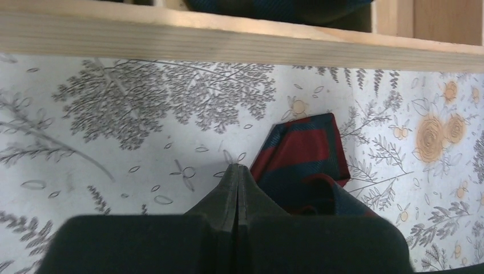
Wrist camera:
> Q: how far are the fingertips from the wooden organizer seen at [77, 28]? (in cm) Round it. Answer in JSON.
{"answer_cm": 10}
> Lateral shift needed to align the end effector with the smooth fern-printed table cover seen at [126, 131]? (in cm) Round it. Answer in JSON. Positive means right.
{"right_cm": -6}
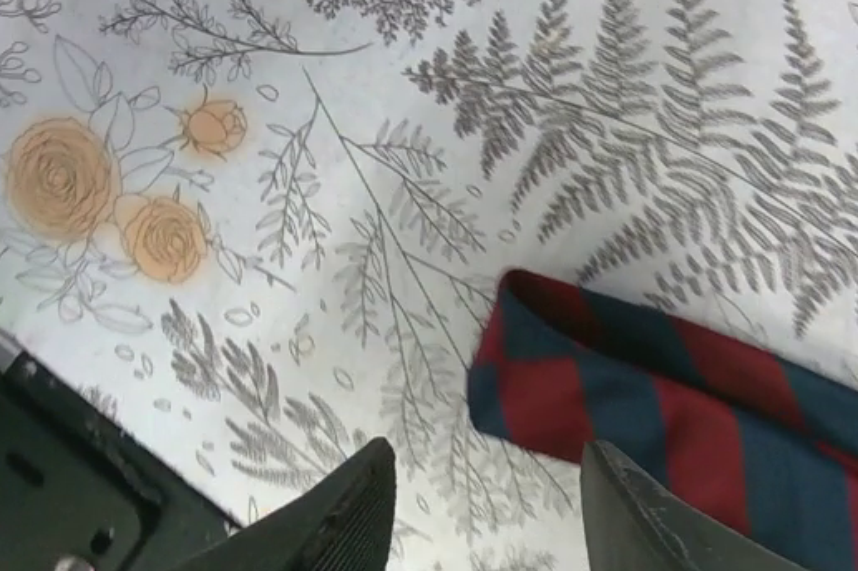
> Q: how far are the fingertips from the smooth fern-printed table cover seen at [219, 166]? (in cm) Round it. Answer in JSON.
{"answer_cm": 14}
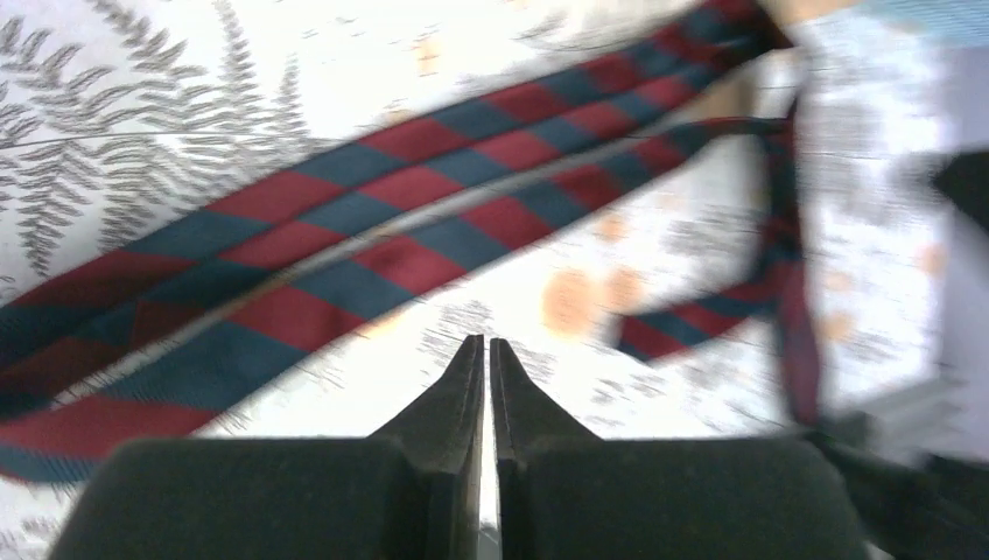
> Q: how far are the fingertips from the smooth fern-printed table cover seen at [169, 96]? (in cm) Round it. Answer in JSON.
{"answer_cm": 15}
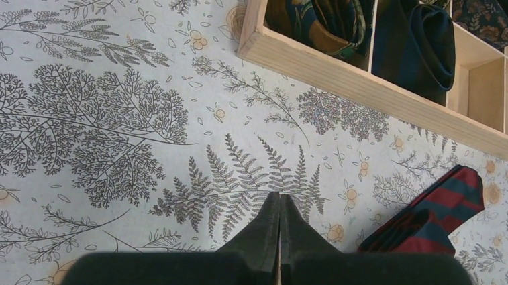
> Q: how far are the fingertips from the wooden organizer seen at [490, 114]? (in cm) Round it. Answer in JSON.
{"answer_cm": 36}
